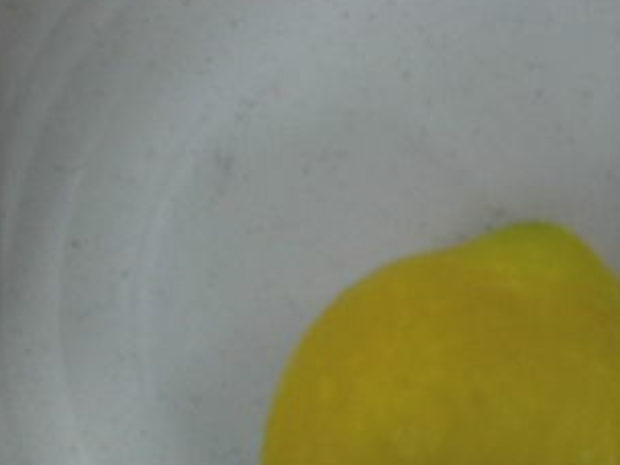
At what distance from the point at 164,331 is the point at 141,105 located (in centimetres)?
3.9

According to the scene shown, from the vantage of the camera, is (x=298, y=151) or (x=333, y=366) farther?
(x=298, y=151)

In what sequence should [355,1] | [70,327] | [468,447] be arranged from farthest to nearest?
[70,327], [355,1], [468,447]

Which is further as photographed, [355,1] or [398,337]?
[355,1]

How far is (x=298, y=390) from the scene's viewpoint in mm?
123

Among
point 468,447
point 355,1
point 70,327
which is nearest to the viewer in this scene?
point 468,447

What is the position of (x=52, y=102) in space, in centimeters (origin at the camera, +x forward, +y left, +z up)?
(15.2, 4.0, 2.0)

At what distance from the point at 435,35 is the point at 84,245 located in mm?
67

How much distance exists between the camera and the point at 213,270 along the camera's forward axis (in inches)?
6.30

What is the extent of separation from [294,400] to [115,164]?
5.5cm

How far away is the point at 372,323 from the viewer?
0.392ft

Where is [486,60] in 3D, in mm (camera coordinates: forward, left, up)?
(144, -27, 27)

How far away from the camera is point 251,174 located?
0.155 m

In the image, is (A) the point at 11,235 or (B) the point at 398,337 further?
(A) the point at 11,235

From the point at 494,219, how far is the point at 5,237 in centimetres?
7.9

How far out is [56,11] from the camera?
144 mm

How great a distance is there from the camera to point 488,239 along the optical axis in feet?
0.442

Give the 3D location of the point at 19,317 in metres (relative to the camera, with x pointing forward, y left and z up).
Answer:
(0.164, 0.048, -0.014)

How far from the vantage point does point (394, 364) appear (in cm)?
11.4

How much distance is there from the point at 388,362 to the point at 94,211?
6.6 cm

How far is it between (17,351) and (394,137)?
0.073 meters

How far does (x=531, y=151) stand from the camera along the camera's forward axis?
0.146 meters

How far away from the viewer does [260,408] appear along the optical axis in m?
0.165
